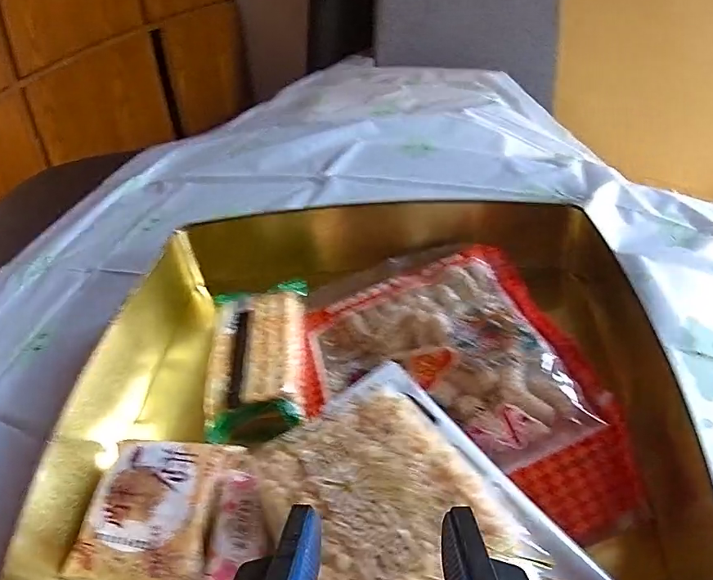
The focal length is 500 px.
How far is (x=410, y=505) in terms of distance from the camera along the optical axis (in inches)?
6.16

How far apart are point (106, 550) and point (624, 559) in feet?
0.723

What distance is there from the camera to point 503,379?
8.67 inches

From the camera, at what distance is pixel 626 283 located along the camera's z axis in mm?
229

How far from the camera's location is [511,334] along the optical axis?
0.773ft

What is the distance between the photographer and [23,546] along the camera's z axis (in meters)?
0.153

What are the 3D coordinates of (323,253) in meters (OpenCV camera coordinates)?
(-0.022, -0.025, 0.336)

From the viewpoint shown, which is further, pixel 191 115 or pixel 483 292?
pixel 191 115

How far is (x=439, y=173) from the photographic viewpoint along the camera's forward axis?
0.458m

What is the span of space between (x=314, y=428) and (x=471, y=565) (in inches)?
4.86

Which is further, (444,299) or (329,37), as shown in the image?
(329,37)

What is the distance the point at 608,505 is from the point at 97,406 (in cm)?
24.4

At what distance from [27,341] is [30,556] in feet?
0.776

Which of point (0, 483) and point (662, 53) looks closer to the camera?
point (0, 483)

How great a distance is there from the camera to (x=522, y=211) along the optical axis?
1.002ft

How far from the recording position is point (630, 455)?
0.580ft

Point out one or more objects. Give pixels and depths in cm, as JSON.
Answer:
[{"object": "red-checked bag", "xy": [489, 357], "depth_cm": 23.1}, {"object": "flat pale cracker bag", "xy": [383, 496], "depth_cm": 16.3}, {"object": "small beige pack", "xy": [154, 512], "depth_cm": 18.7}, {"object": "green-ended roll", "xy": [256, 357], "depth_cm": 26.4}, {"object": "gold-lined box", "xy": [627, 361], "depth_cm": 22.7}]

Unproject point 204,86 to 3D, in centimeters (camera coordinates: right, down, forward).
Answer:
(-39.0, -54.3, 119.7)
